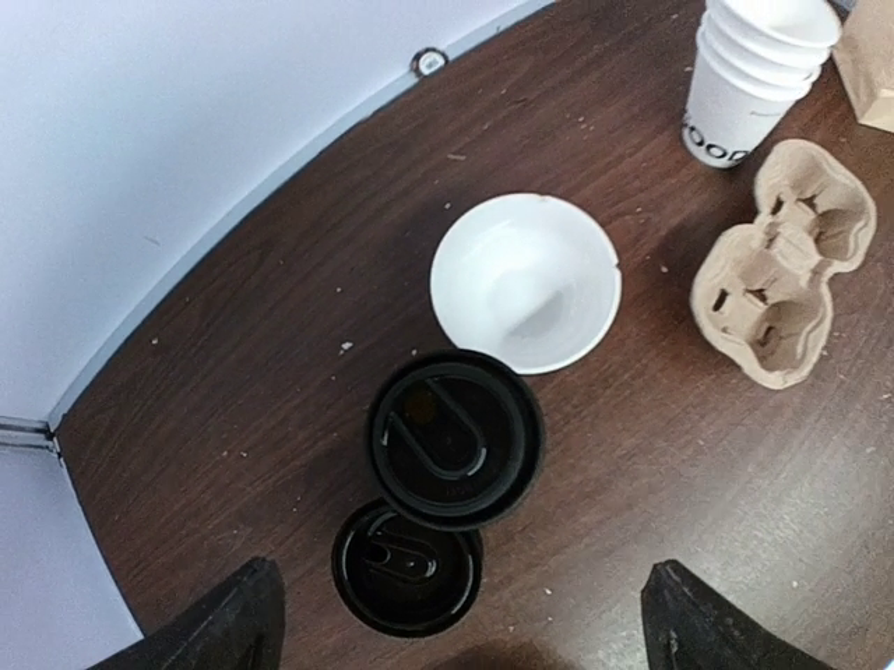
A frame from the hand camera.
Depth to the cardboard carrier, please. Tell me briefly.
Answer: 29.1 centimeters.
What distance separates the spare black lid at pixel (407, 566) from the takeout coffee at pixel (454, 437)? Tell me briefly.
Answer: Just about 11.3 centimeters.
would the takeout coffee be more than 10 centimeters across
Answer: no
between the takeout coffee and the white bowl which is further from camera
Tell me briefly.
Answer: The white bowl, I'd say.
For this image, determine the depth of the spare black lid. Tell me briefly.
Answer: Estimated at 26.8 centimeters.
